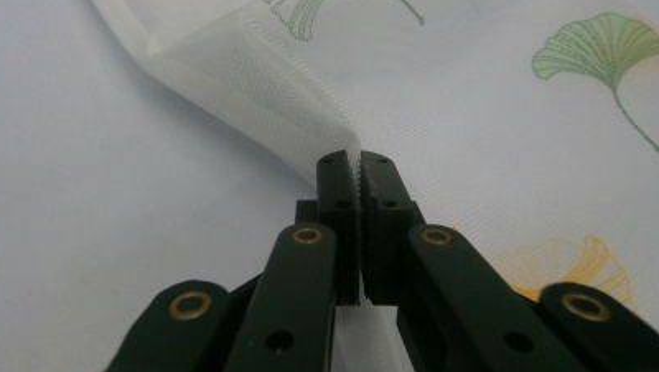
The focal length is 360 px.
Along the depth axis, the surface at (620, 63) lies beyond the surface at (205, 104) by 28 millimetres.
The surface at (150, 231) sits 115 millimetres from the camera.
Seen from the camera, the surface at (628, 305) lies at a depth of 112 millimetres.
